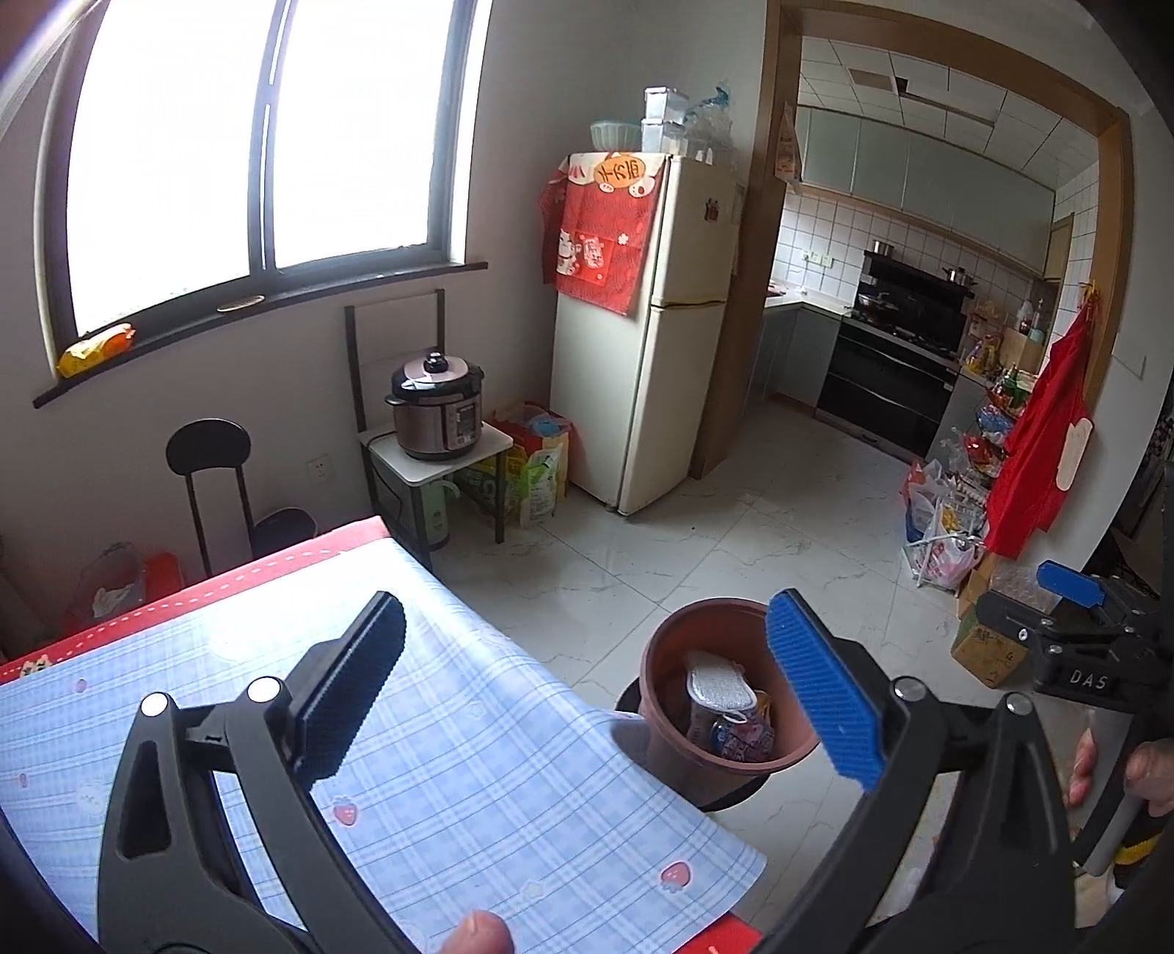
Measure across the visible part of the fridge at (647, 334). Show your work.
Actual span ≈ 64.7 cm
Edge pixels: (556, 315), (716, 349)
Span in the image = √((716 − 556)² + (349 − 315)²) = 164 px
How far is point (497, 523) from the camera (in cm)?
161.1
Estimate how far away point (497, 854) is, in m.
0.272
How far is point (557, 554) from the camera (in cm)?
163.2
